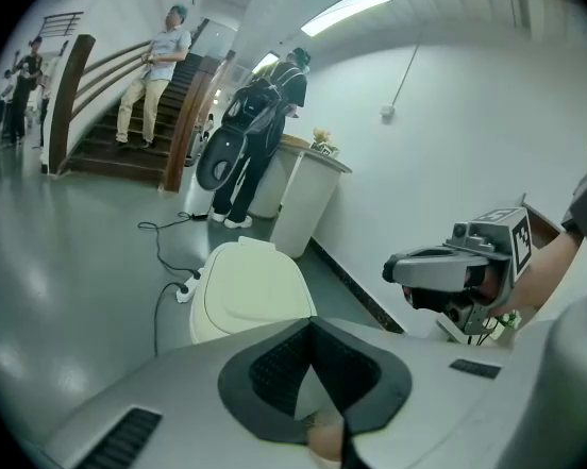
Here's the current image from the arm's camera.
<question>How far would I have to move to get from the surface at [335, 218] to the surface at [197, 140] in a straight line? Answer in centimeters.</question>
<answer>About 280.4 cm.</answer>
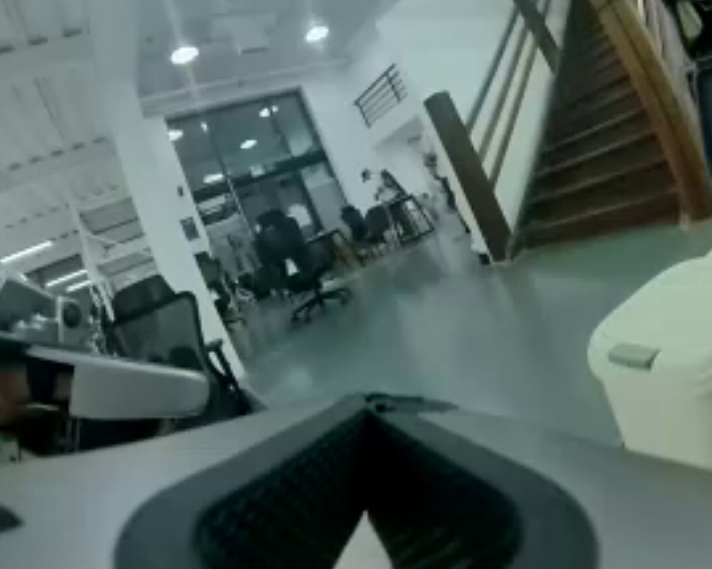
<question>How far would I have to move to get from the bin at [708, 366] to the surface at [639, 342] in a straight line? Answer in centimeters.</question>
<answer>About 9.8 cm.</answer>
